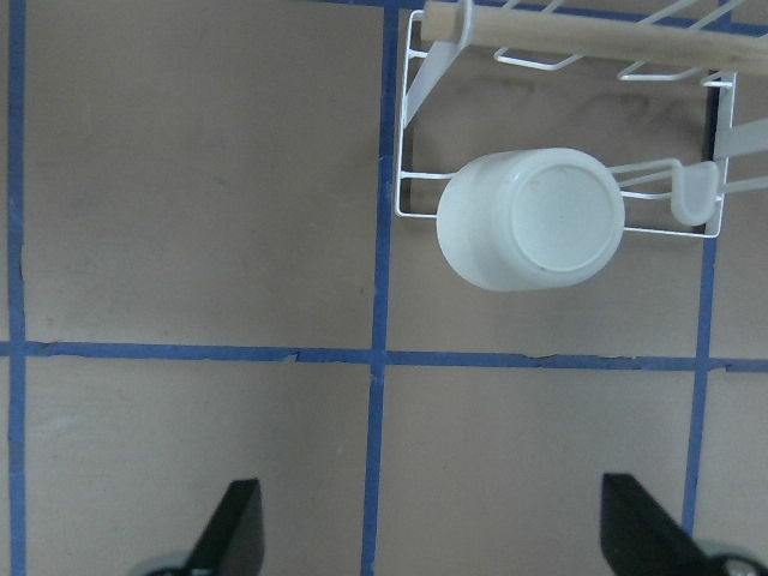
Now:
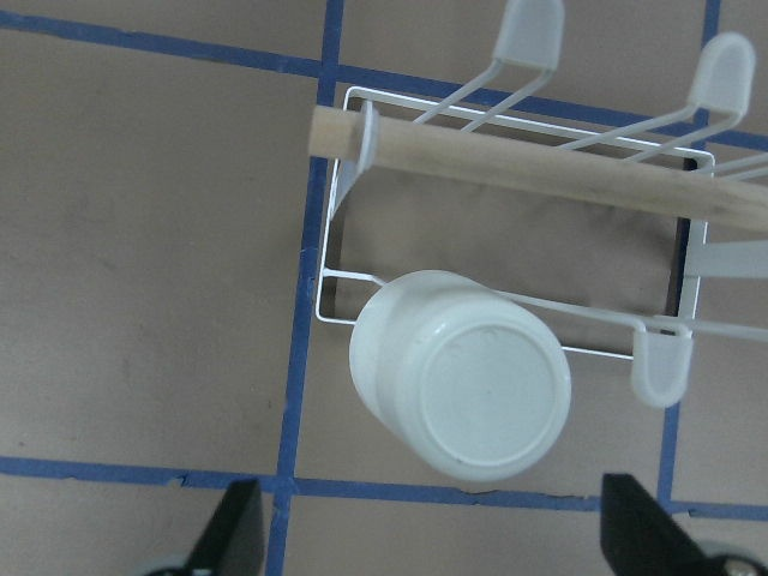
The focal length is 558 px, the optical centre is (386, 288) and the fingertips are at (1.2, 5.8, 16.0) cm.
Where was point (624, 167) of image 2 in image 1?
[659, 30]
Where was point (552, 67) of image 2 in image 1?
out of view
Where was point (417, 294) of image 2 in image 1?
[495, 160]
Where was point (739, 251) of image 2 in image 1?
[762, 126]
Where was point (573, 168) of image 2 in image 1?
[620, 32]
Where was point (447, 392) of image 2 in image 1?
[531, 218]
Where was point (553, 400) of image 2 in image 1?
[612, 220]
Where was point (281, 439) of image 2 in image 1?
[373, 319]
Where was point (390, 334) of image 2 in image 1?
[478, 189]
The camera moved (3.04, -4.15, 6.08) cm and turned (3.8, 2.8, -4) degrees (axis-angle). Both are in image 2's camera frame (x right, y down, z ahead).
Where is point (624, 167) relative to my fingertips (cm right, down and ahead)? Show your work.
Same point in image 1: (659, 30)
Lens distortion: small
Corrected for the turn = (659, 30) rotated by (-3.8, -2.8, 4) degrees = (634, 96)
Disparity in y = 96 - 167 = -71 px
Pixels from centre = 96 - 288 = -192 px
Depth = (focal length * move down - pixels from centre * move ahead) / disparity = (558 * (-4.15) - (-192) * 6.08) / (-71) = (-2315.7 - (-1167.36)) / (-71) = -1148.34 / (-71) = 16.2 cm
Right of the camera = (x - centre x) * depth / focal length = (624 - 386) * 16.2 / 558 = 6.9 cm
Down from the camera = (y - centre y) * depth / focal length = (167 - 288) * 16.2 / 558 = -3.5 cm
From the fingertips = (right, down, depth) - fingertips = (6.9, -3.5, 16.2) - (1.2, 5.8, 16.0) = (5.7, -9.3, 0.2) cm
Would the fingertips close on that exact spot? no
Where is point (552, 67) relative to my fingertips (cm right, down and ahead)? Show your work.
Same point in image 1: out of view, so can't triangulate
Depth ≈ 17.4 cm
Right of the camera = (x - centre x) * depth / focal length = (552 - 386) * 17.4 / 558 = 5.2 cm
Down from the camera = (y - centre y) * depth / focal length = (67 - 288) * 17.4 / 558 = -6.9 cm
From the fingertips = (right, down, depth) - fingertips = (5.2, -6.9, 17.4) - (1.2, 5.8, 16.0) = (4.0, -12.7, 1.4) cm
Would the fingertips close on that exact spot? no
